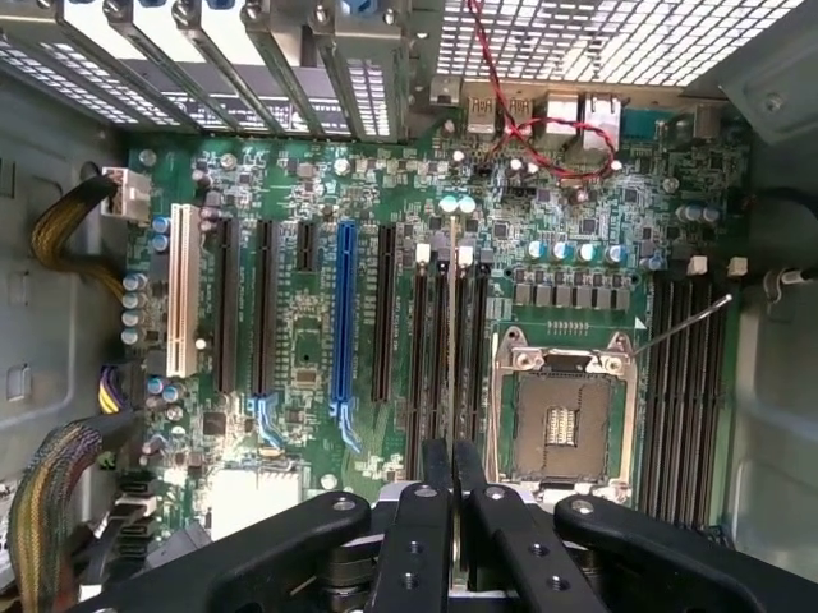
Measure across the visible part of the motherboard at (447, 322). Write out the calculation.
Actual size: about 27.0 cm
Opposite edges: (123, 340), (654, 312)
Size in pixels = sqrt((654 - 123)^2 + (340 - 312)^2) = 532 px
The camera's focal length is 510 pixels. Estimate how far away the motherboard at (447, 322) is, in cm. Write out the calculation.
Depth = focal length * actual size / size in pixels = 510 * 27.0 / 532 = 25.9 cm
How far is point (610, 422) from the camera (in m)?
0.262
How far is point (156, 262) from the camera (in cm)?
25.1
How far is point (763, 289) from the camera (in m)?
0.247
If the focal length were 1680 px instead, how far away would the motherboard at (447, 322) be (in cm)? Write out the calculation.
Depth = focal length * actual size / size in pixels = 1680 * 27.0 / 532 = 85.3 cm
